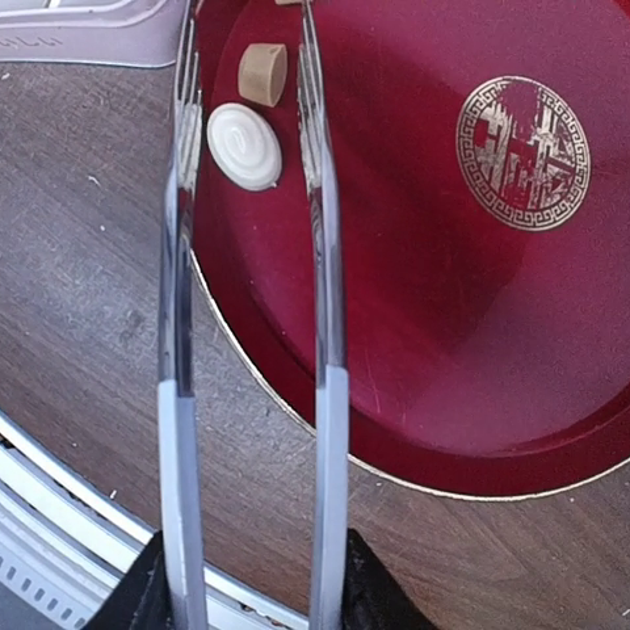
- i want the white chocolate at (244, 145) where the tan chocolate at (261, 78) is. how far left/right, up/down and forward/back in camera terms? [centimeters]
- 0.7 centimeters to the right / 2.4 centimeters up / 1.1 centimeters back
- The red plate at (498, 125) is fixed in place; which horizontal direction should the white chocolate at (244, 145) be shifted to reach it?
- Right
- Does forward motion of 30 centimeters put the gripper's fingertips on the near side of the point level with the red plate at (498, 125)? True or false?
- False
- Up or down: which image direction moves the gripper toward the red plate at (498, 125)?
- Up
